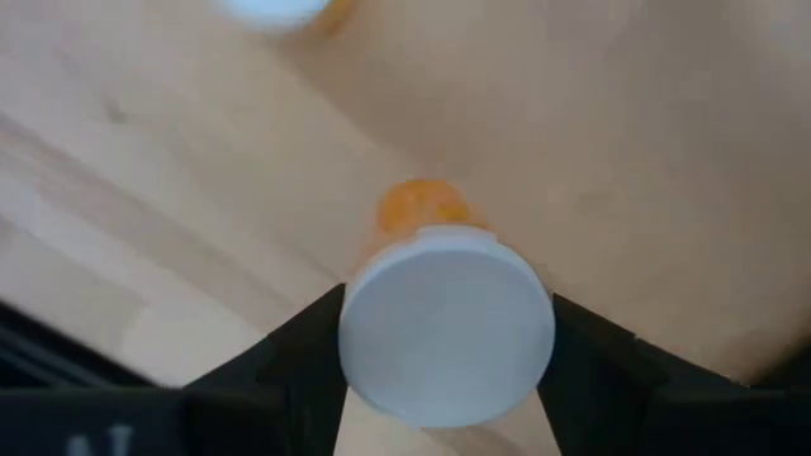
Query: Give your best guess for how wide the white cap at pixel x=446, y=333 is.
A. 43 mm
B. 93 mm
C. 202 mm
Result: A. 43 mm
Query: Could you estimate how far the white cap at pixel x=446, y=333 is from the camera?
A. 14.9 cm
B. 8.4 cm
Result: B. 8.4 cm
